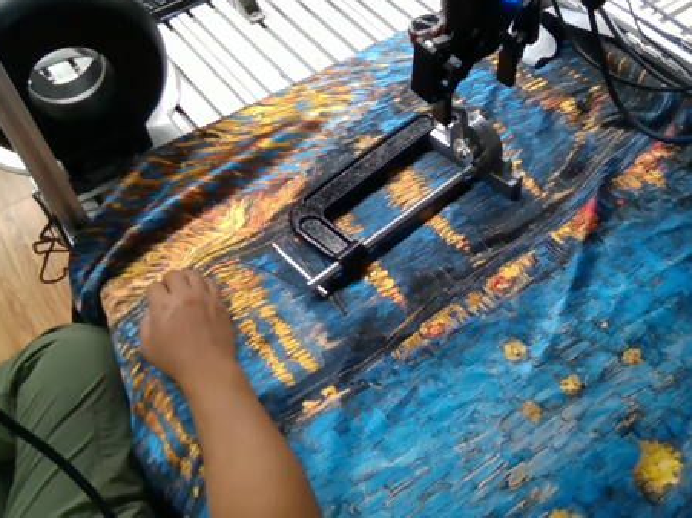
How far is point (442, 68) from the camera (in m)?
0.694
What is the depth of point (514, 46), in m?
0.709
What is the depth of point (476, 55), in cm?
67.7
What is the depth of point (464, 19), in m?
0.636
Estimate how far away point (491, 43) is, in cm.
69.1
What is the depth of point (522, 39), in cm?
73.2
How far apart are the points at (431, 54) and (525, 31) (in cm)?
14.2
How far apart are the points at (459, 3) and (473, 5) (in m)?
0.013
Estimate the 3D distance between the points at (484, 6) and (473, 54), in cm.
5.8
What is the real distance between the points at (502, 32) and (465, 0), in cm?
6.8
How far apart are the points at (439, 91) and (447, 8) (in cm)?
8.0
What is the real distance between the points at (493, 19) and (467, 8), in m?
0.025
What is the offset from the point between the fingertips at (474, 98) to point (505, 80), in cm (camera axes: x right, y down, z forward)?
3.3, -2.3, 1.4
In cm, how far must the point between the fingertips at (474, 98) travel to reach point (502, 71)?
4.5
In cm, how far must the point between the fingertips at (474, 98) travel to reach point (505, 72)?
4.5
